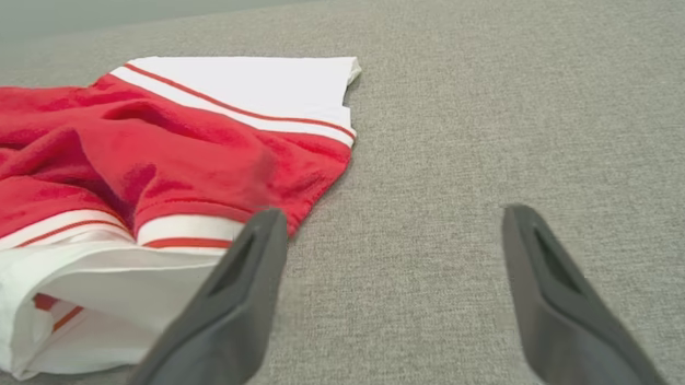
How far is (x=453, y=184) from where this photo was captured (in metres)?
0.265

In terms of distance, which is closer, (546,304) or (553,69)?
(546,304)

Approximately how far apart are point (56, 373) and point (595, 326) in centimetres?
21.4

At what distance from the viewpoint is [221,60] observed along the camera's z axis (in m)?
0.348

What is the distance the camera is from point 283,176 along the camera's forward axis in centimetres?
26.1

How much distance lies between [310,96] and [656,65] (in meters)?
0.208

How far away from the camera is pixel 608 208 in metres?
0.240

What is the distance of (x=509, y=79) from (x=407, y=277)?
0.156m

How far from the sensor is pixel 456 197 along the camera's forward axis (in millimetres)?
258

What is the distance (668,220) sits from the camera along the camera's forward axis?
0.759ft

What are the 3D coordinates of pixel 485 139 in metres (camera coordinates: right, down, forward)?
(0.076, -0.028, 0.284)

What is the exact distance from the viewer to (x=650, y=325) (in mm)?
202

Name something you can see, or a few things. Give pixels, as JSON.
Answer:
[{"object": "white sleeve", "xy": [45, 313]}]

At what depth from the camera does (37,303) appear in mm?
198

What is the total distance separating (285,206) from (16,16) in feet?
2.531

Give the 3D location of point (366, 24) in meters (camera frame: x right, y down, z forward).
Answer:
(0.018, -0.128, 0.408)

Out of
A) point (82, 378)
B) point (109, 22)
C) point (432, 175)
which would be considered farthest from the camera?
point (109, 22)

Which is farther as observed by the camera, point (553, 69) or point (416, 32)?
point (416, 32)
